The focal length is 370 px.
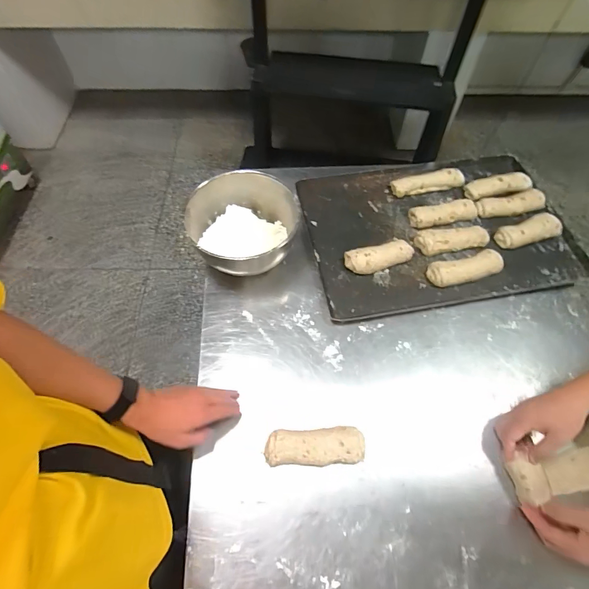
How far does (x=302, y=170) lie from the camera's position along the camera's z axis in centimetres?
92.3

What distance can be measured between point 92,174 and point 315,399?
1.91 metres

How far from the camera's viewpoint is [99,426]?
47.2 centimetres

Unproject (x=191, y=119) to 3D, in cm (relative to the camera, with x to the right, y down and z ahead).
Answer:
(-59.6, -100.7, 213.7)

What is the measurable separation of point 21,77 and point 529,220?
6.840 feet

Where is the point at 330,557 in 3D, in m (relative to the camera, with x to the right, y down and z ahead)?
(0.053, 0.384, 0.542)

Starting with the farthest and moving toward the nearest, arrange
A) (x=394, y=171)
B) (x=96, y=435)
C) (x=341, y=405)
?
(x=394, y=171)
(x=341, y=405)
(x=96, y=435)

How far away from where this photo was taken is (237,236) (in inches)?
31.64

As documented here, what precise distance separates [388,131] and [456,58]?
44.8 centimetres

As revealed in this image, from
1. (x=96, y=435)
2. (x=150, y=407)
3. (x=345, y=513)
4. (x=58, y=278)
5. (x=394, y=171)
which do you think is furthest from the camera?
(x=58, y=278)

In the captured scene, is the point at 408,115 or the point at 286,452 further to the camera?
the point at 408,115

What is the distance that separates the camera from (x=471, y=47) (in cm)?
163.6

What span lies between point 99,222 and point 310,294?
1431 millimetres

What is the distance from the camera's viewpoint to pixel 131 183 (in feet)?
6.28

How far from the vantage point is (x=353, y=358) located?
69.4 cm

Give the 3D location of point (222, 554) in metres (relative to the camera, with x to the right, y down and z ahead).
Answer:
(-0.106, 0.381, 0.545)

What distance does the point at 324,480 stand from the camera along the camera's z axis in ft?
1.97

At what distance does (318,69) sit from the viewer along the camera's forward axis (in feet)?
4.84

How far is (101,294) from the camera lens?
158.8 cm

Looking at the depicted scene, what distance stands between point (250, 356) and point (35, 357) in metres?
0.34

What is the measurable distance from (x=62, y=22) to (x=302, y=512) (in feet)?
7.17

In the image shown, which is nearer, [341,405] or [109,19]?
[341,405]

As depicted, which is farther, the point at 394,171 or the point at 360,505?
the point at 394,171
